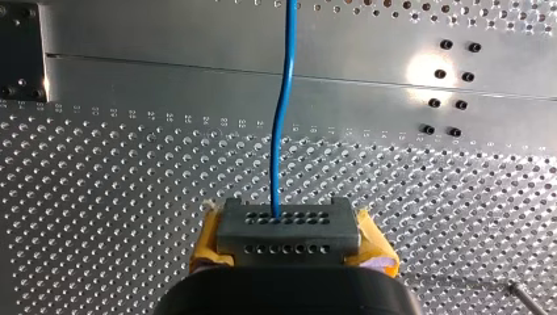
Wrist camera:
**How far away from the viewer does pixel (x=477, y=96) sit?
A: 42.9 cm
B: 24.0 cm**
A: 42.9 cm

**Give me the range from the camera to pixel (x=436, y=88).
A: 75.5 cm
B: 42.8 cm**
B: 42.8 cm

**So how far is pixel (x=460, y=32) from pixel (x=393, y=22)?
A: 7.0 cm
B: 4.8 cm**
A: 7.0 cm

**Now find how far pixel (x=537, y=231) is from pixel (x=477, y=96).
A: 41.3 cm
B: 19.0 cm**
B: 19.0 cm

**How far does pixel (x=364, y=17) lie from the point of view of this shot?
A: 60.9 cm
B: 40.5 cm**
B: 40.5 cm

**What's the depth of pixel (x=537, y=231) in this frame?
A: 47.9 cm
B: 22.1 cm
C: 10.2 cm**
A: 47.9 cm

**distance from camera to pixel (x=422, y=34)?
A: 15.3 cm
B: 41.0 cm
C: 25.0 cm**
B: 41.0 cm

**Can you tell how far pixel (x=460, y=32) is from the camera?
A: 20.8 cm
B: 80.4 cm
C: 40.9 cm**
C: 40.9 cm

